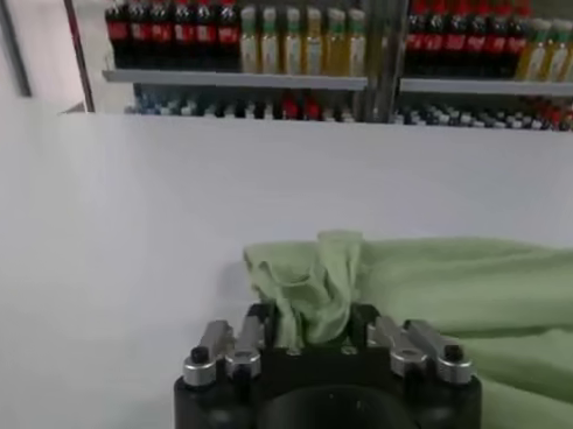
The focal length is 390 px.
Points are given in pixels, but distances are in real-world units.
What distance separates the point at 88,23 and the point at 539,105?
1654mm

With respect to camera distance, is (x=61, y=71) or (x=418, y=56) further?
(x=61, y=71)

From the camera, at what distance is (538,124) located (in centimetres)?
140.3

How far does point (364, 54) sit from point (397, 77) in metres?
0.144

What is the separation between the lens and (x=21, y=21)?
1.856m

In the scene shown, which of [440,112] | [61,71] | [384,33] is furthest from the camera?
[61,71]

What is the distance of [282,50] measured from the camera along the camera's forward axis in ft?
4.233

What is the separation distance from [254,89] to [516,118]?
97.6cm

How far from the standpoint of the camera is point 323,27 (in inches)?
50.04

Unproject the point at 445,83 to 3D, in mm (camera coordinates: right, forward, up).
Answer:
(536, 1294, 442)

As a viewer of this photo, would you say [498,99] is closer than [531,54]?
No

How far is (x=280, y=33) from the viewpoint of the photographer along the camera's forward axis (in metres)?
1.270

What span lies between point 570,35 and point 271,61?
100.3 cm

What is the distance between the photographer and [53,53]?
1932 millimetres

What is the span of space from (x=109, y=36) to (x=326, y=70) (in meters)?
0.705

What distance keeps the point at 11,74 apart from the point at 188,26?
50.82 inches

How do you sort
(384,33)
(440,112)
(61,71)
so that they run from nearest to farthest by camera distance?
(384,33), (440,112), (61,71)

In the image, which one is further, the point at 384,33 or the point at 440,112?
the point at 440,112

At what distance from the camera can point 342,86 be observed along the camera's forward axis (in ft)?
4.320

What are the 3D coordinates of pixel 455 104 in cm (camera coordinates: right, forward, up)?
(65.1, 147.2, 42.3)

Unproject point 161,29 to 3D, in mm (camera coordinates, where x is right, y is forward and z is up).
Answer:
(-390, 1211, 577)

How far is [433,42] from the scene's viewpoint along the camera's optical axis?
127.3cm

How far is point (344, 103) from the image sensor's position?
55.06 inches
